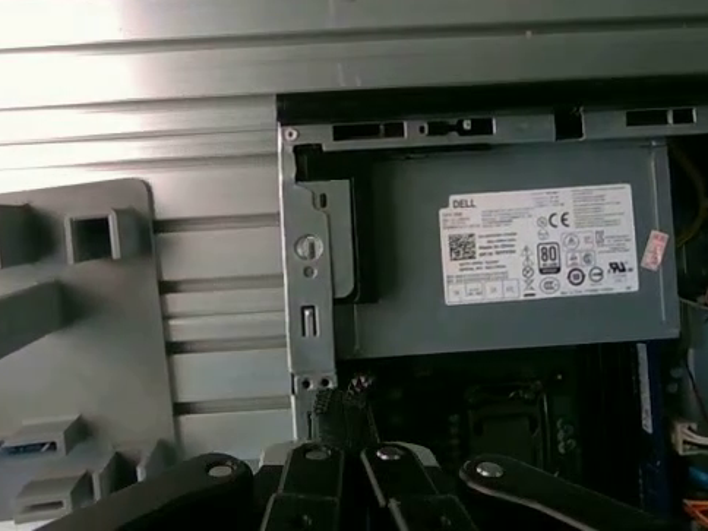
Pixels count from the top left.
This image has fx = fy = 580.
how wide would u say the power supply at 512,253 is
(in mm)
about 79 mm

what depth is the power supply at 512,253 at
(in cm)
about 22.5 cm

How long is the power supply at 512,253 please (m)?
about 0.118 m

